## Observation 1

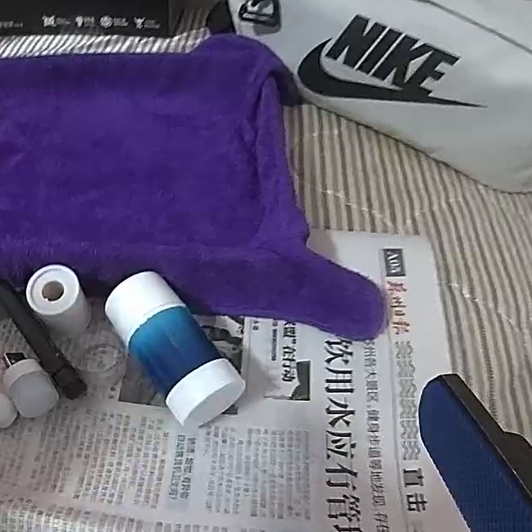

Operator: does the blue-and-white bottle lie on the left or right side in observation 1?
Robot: left
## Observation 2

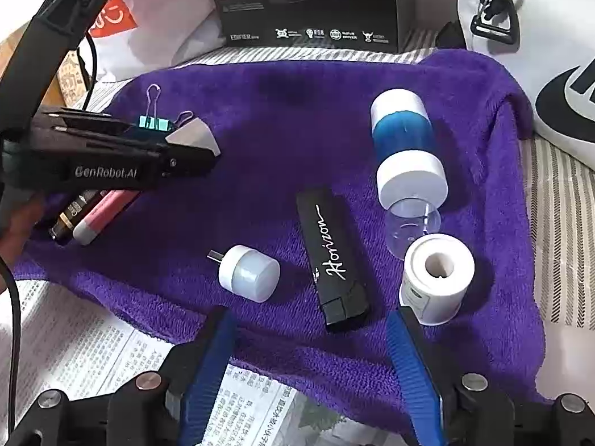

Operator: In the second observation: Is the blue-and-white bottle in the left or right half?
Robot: right
